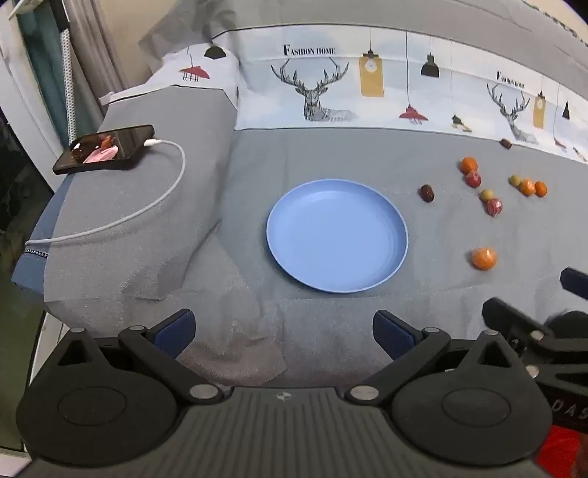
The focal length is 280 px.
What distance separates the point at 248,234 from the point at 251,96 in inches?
16.25

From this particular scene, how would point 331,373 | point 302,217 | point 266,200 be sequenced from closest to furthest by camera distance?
point 331,373 → point 302,217 → point 266,200

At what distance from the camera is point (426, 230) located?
0.387 m

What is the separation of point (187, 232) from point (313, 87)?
51.3cm

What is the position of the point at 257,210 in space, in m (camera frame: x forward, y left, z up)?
(0.427, 0.044, 0.055)

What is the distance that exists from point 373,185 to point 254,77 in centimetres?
41.0

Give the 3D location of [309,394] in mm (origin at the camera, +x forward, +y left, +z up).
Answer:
(61, -6, -37)

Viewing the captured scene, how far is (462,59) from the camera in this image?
0.491m

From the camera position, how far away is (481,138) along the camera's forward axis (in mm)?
526

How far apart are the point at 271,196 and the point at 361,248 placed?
0.555 ft

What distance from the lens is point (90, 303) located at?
19.7 centimetres

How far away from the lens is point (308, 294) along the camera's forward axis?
338 millimetres

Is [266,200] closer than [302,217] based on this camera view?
No

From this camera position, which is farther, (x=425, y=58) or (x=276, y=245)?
(x=425, y=58)

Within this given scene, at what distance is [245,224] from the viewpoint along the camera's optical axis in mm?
412

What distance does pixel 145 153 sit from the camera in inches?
11.74

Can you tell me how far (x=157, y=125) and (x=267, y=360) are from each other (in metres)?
0.348

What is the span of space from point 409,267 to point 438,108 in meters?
0.508

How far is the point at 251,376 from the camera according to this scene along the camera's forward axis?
266mm

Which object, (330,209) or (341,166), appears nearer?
(330,209)

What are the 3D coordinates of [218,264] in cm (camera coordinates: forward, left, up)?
(34.7, 8.8, -2.4)

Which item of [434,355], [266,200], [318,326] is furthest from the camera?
[266,200]

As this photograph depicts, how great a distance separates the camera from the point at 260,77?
1.919 feet
